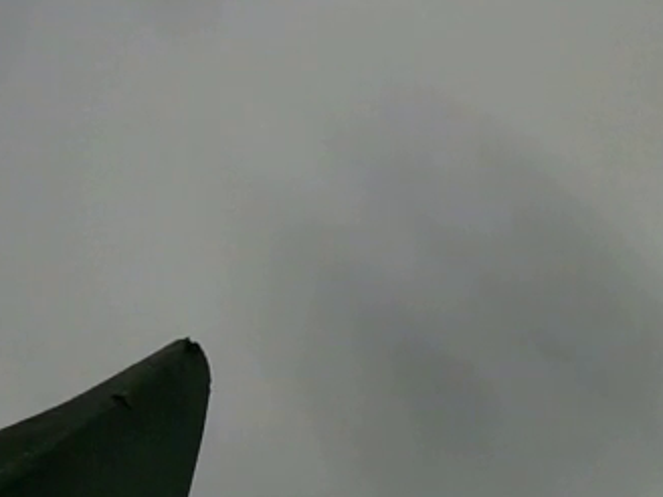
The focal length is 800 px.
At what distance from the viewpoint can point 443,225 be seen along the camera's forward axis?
1.191ft

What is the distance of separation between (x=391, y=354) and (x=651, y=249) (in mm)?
125

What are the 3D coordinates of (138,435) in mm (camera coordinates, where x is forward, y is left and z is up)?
(121, 27, -27)

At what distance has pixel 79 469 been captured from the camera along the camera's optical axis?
0.103m

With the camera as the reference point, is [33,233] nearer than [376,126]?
No

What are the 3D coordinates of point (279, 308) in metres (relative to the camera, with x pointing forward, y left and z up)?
(0.387, 0.023, -0.028)

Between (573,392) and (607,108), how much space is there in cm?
12.8

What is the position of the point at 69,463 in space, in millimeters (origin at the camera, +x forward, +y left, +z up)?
(101, 31, -26)

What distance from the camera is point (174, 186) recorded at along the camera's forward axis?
42.2 cm

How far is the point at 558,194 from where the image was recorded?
0.345m

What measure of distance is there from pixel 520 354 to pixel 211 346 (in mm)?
150

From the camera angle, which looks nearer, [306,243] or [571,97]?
[571,97]

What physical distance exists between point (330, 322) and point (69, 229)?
15.7cm

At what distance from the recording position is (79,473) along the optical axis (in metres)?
0.103

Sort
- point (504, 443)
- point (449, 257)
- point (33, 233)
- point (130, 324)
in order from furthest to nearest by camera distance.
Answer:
point (33, 233) → point (130, 324) → point (449, 257) → point (504, 443)

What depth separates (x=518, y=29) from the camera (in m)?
0.367

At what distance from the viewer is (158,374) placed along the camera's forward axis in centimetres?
12.9

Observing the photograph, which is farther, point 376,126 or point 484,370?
point 376,126

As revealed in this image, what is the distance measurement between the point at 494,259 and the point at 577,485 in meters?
0.103

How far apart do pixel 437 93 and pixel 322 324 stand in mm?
122

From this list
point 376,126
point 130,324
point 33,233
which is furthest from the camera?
point 33,233

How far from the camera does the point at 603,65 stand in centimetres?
34.8

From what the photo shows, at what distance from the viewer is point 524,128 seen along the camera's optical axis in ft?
1.170
